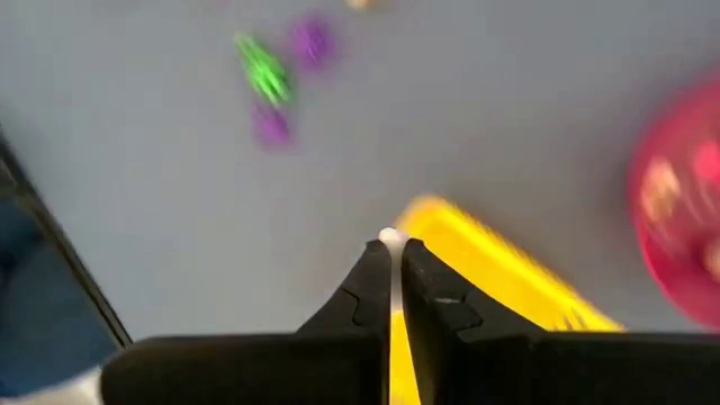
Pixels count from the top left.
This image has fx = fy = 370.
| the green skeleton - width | 2 centimetres |
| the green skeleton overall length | 4 centimetres |
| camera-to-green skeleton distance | 20 centimetres |
